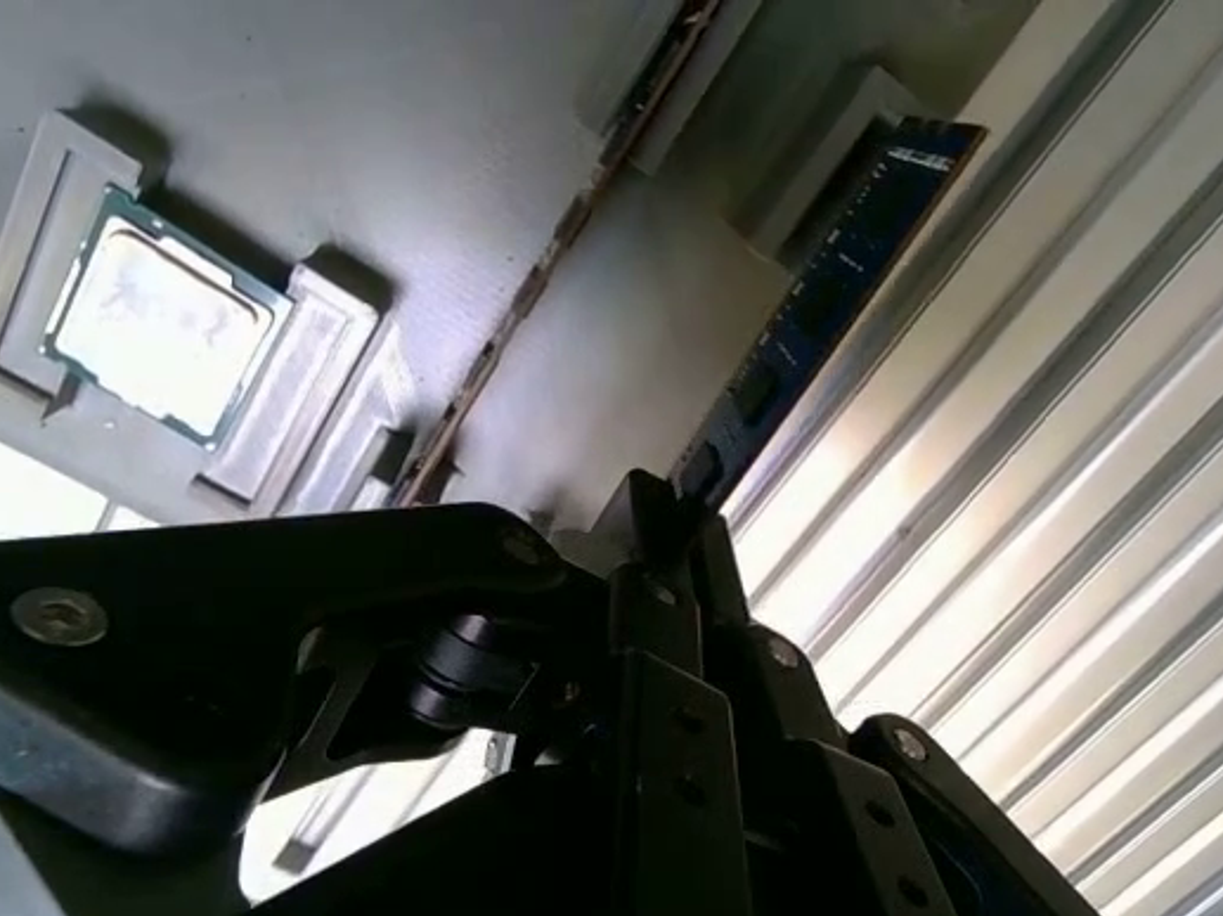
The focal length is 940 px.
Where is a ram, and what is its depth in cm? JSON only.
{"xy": [831, 294], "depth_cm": 13.2}
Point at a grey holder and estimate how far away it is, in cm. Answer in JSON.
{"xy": [325, 356], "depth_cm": 18.3}
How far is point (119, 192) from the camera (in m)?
0.17
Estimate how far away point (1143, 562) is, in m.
0.23
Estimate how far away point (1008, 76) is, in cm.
17.8
